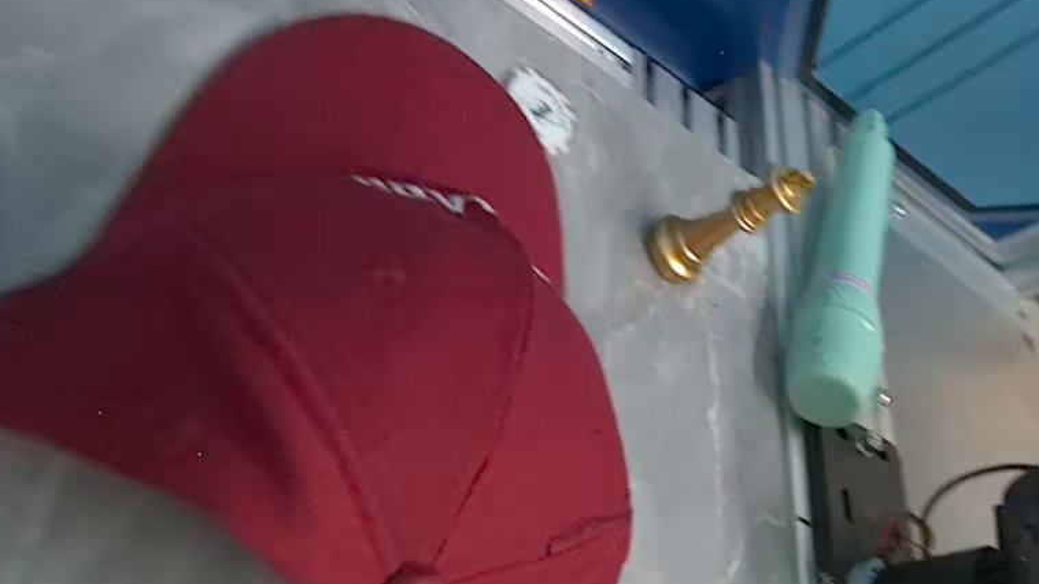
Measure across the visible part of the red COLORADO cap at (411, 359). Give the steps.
Actual size ≈ 16.8 cm
Edges: (136, 182), (628, 499)
Apparent size = sqrt((628 - 136)^2 + (499 - 182)^2) = 585 px
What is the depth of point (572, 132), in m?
0.42
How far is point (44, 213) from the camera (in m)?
0.26
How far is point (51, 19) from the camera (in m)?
0.28
